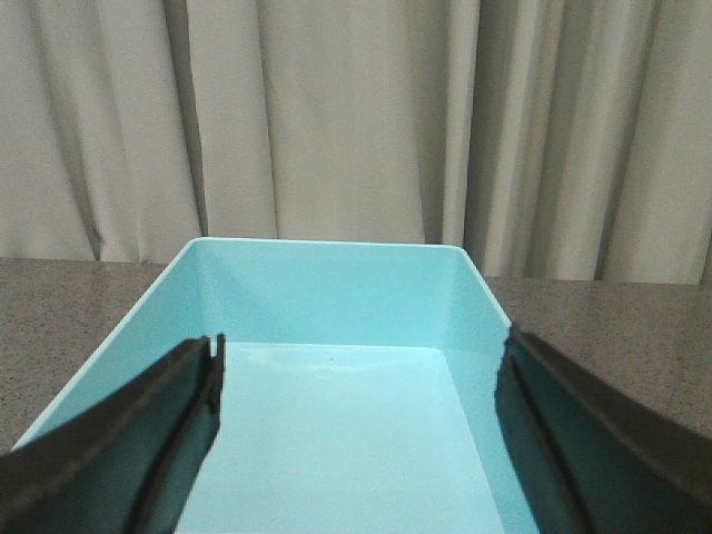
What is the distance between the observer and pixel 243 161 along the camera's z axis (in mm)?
641

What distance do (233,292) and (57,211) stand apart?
1.047 feet

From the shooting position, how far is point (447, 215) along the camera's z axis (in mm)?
687

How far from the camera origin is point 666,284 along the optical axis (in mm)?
710

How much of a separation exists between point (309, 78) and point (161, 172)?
0.206 m

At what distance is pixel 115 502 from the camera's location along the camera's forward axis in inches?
2.88

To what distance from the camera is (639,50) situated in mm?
632

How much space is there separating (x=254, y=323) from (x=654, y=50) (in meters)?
0.547

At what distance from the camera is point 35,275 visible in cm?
65.4

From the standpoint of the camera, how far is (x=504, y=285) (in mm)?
684

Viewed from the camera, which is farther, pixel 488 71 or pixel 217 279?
pixel 488 71

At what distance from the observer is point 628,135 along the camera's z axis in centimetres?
67.2

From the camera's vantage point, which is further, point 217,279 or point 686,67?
point 686,67

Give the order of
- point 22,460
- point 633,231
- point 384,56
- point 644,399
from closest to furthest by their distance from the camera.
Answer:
point 22,460, point 644,399, point 384,56, point 633,231

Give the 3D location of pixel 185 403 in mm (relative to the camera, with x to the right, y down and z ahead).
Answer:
(-30, 28, 95)

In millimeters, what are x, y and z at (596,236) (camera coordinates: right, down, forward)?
(307, -8, 703)

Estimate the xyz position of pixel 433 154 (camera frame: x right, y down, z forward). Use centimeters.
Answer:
(9.4, -10.8, 67.1)

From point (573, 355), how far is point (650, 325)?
13.0 centimetres

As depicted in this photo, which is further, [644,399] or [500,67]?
[500,67]

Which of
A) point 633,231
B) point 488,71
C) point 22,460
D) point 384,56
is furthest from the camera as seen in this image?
point 633,231

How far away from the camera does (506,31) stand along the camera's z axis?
0.633 m

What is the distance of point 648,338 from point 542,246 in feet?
0.653
